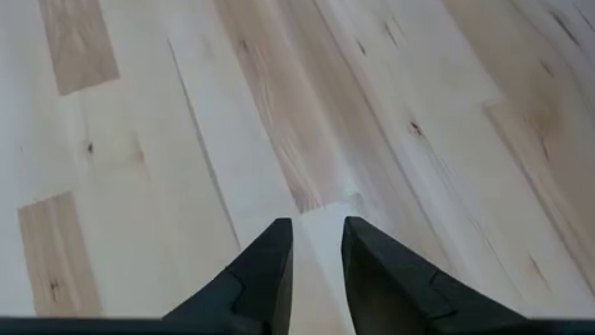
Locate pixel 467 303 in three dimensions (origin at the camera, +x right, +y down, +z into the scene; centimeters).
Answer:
(2.6, 2.1, 6.5)

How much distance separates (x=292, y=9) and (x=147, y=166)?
16.9cm

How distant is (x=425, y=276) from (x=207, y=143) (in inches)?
9.36

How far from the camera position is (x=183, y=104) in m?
0.302

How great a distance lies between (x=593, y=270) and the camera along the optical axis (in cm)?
27.4

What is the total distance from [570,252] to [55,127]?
0.363 metres

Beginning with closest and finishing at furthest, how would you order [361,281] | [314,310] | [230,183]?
[361,281] < [314,310] < [230,183]

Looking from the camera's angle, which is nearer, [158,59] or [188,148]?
[188,148]

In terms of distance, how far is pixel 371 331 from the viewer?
8.2 centimetres

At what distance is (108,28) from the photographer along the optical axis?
32.2cm

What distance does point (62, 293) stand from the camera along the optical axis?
255 millimetres

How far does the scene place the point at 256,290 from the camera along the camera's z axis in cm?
6.6

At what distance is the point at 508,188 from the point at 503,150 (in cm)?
2.8

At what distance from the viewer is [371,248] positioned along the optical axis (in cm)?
8.5

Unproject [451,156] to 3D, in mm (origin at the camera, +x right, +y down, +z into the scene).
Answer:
(107, -8, 296)

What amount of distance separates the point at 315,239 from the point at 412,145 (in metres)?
0.097

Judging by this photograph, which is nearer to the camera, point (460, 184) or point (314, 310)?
point (314, 310)

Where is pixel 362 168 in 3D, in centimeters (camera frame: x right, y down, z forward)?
(4.5, 0.0, 29.1)

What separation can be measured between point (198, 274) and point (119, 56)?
6.98 inches

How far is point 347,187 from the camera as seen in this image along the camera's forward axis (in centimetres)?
28.6

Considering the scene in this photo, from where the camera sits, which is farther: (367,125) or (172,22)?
(172,22)

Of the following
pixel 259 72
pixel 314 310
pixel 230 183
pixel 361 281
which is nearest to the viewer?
pixel 361 281

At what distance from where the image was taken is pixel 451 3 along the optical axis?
0.342 metres
